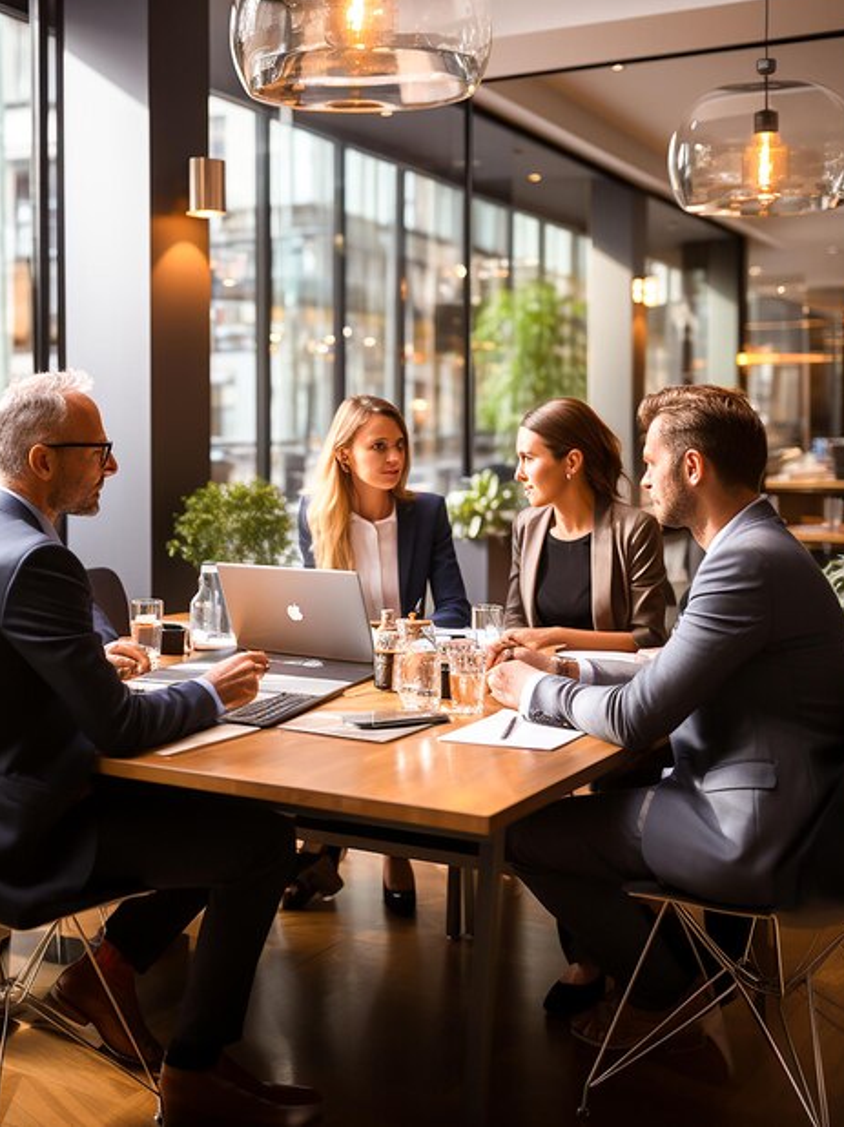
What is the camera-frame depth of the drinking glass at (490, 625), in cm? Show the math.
Edges: (487, 603), (487, 647)
Actual span parallel to the image plane ~ 10.3 cm
Span in pixels = 647 - 603 = 44 px
Focal length ~ 1450 px
Depth = focal length * actual span / span in pixels = 1450 * 10.3 / 44 = 339.4 cm
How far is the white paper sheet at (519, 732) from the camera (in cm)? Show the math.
Edges: (440, 737), (580, 732)
Actual span parallel to the image plane ~ 27.6 cm
Span in pixels = sqrt((580 - 440)**2 + (737 - 732)**2) = 140 px
Depth = focal length * actual span / span in pixels = 1450 * 27.6 / 140 = 285.9 cm
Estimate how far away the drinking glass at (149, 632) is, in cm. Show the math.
Edges: (152, 598), (152, 668)
Actual span parallel to the image plane ~ 17.3 cm
Span in pixels = 668 - 598 = 70 px
Depth = focal length * actual span / span in pixels = 1450 * 17.3 / 70 = 358.4 cm
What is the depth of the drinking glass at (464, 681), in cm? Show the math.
Edges: (465, 638), (469, 715)
Actual span parallel to the image plane ~ 16.2 cm
Span in pixels = sqrt((469 - 465)**2 + (715 - 638)**2) = 77 px
Depth = focal length * actual span / span in pixels = 1450 * 16.2 / 77 = 305.1 cm
